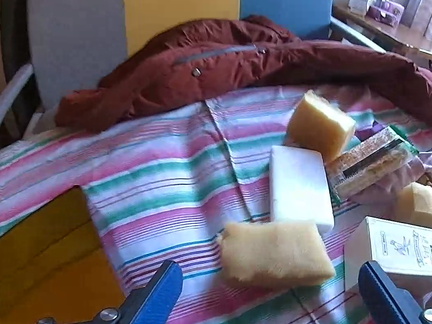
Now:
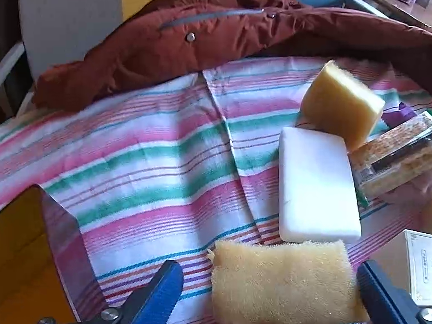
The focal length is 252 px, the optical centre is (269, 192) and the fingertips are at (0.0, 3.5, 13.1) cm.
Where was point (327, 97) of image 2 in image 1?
[307, 120]
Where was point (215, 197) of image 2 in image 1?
[220, 200]
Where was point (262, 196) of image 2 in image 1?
[257, 198]
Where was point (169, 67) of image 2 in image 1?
[179, 97]
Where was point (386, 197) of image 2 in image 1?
[358, 198]
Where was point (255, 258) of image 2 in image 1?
[255, 232]
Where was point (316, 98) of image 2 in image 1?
[298, 122]
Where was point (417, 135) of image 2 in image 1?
[379, 146]
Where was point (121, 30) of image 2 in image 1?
[140, 65]
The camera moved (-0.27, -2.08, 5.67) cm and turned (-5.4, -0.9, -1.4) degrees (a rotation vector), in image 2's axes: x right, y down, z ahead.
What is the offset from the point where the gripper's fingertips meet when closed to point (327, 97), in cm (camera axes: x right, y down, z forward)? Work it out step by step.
Same point in image 1: (307, 120)
Lens distortion: too large to triangulate
Depth by eye ≈ 21.5 cm
Right of the camera ≈ 5.4 cm
Down from the camera ≈ -8.7 cm
Offset = (right, down, depth) - fingertips = (5.4, -8.7, 21.5) - (0.0, 3.5, 13.1) = (5.4, -12.2, 8.4) cm
Between the fingers? no
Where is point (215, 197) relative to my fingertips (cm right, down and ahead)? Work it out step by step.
Same point in image 1: (220, 200)
Lens distortion: small
Without the rotation = (220, 200) rotated by (5.4, 0.9, 1.4) degrees = (224, 175)
Disparity in y = 175 - 197 = -22 px
Pixels from centre = 175 - 192 = -17 px
Depth = (focal length * move down - pixels from centre * move ahead) / disparity = (252 * (-2.08) - (-17) * 5.67) / (-22) = (-524.16 - (-96.39)) / (-22) = -427.77 / (-22) = 19.4 cm
Right of the camera = (x - centre x) * depth / focal length = (215 - 269) * 19.4 / 252 = -4.2 cm
Down from the camera = (y - centre y) * depth / focal length = (197 - 192) * 19.4 / 252 = 0.4 cm
Offset = (right, down, depth) - fingertips = (-4.2, 0.4, 19.4) - (0.0, 3.5, 13.1) = (-4.2, -3.1, 6.3) cm
Between the fingers? no
